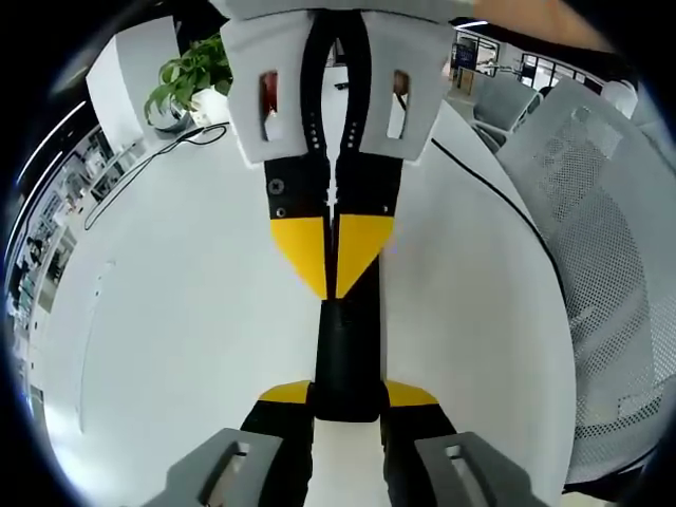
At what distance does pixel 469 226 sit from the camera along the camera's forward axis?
18.9 centimetres

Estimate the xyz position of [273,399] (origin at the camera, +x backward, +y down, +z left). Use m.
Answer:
(-0.080, 0.054, 0.033)

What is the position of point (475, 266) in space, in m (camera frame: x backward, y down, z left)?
(-0.166, -0.004, -0.105)

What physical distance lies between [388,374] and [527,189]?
0.281 meters

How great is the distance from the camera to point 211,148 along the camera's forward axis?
13.43 inches

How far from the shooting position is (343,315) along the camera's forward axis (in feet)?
0.463

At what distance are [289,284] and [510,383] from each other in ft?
0.604

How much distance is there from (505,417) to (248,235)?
266 millimetres

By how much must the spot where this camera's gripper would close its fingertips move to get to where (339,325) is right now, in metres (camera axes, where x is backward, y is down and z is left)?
(-0.014, -0.016, 0.004)

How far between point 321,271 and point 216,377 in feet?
0.401

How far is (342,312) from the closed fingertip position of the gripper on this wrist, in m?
0.030

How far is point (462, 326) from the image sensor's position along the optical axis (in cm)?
14.2

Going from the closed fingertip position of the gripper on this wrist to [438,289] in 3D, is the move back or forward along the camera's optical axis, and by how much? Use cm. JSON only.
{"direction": "forward", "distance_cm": 3.4}

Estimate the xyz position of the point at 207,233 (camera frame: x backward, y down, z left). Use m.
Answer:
(-0.205, -0.041, 0.155)

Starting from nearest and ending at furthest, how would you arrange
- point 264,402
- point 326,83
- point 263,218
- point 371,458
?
point 264,402 → point 371,458 → point 263,218 → point 326,83

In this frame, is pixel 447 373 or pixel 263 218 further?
pixel 263 218

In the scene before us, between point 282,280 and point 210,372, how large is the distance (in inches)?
3.71

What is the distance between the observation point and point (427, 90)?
5.6 cm

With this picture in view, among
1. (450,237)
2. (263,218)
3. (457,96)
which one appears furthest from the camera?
(457,96)

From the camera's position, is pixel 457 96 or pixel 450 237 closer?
pixel 450 237

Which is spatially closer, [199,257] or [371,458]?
[371,458]

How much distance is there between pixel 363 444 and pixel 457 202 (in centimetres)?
22.9

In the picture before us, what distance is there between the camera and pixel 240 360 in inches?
5.41

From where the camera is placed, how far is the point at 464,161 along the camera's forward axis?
251mm

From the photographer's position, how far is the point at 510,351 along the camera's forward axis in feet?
0.418

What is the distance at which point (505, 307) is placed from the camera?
0.145m

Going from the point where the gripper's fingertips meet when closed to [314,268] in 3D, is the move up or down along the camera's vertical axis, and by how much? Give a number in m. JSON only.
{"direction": "up", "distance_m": 0.052}
